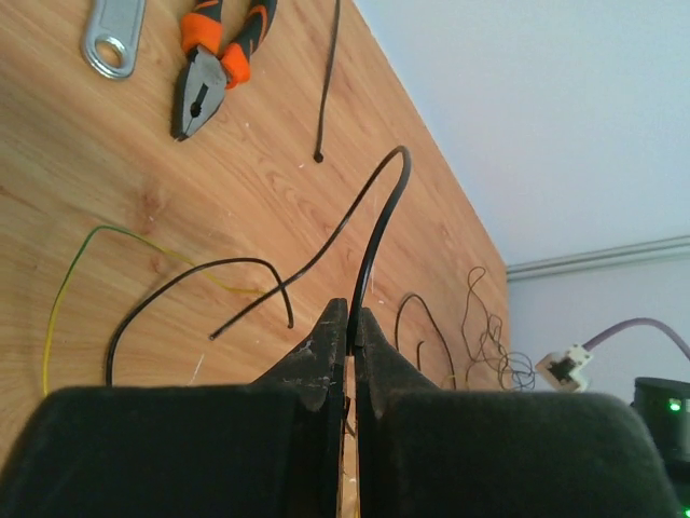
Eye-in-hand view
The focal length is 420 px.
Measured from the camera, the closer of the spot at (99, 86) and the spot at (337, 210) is the spot at (99, 86).
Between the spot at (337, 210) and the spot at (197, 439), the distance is 38.2cm.
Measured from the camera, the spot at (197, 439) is 3.2cm away.
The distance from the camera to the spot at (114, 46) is 23.3cm.
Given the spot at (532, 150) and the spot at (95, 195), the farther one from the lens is the spot at (532, 150).
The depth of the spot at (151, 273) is 23.3cm.
